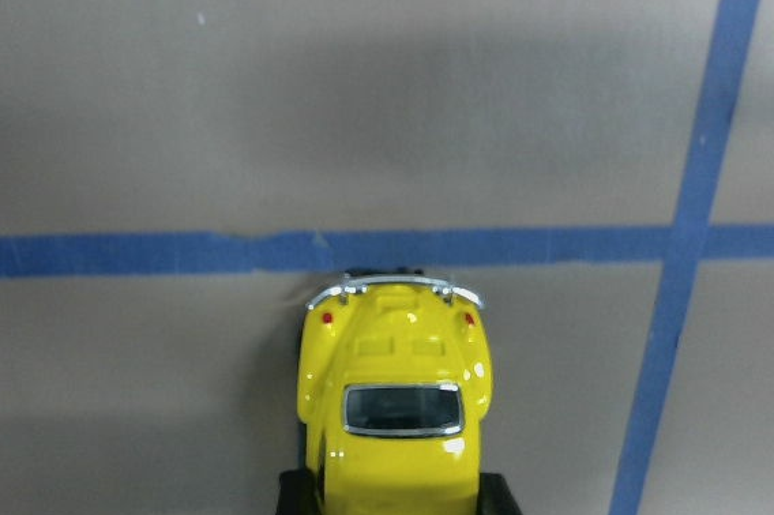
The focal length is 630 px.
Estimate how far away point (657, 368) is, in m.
0.182
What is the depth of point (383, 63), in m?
0.141
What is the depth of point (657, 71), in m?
0.149
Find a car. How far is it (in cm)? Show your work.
Location: (394, 398)
Opposite edges: (305, 441), (478, 441)
Span in pixels = 478 - 305 = 173 px
Real span ≈ 4.1 cm
Depth = focal length × real span / span in pixels = 630 × 4.1 / 173 = 14.9 cm
